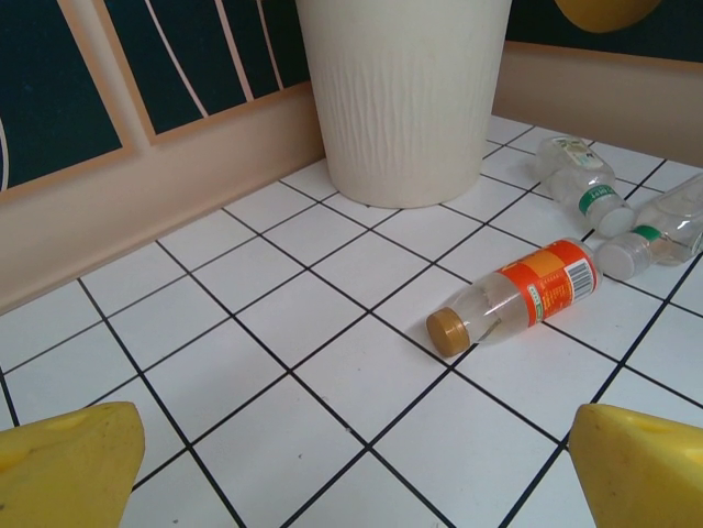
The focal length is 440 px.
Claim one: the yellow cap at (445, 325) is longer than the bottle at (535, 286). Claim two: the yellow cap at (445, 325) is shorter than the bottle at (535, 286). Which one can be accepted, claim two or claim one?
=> Claim two.
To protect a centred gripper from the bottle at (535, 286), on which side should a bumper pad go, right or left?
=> Right.
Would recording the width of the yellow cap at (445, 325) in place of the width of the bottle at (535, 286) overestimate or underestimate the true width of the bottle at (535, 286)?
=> Underestimate.
